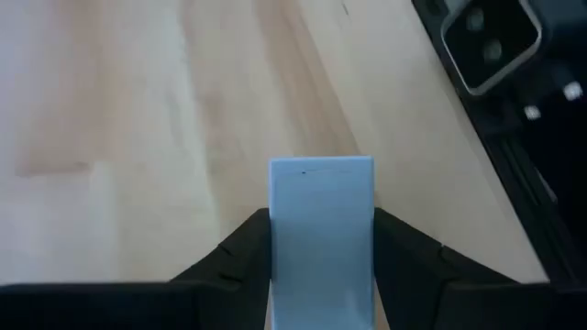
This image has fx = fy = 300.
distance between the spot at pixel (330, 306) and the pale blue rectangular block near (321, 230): 2.4 cm
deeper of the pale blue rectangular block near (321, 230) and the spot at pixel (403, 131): the spot at pixel (403, 131)
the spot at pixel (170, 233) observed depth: 13.2 cm
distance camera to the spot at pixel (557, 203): 14.1 cm
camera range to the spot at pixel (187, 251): 13.0 cm
